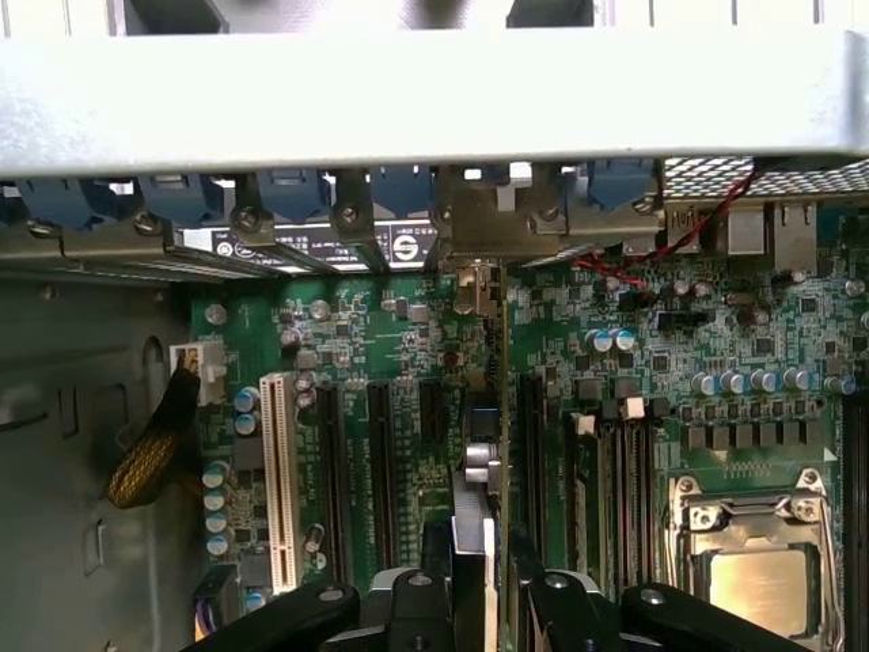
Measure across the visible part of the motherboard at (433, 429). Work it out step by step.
Physical span ≈ 27.8 cm
Opposite edges: (198, 429), (852, 429)
Span in pixels = 852 − 198 = 654 px
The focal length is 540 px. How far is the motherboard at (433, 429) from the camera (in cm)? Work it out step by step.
Depth = focal length × physical span / span in pixels = 540 × 27.8 / 654 = 23.0 cm
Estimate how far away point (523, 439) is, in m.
0.221
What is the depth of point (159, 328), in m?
0.203
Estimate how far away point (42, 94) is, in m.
0.064
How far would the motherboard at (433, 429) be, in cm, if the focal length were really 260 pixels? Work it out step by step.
Depth = focal length × physical span / span in pixels = 260 × 27.8 / 654 = 11.1 cm
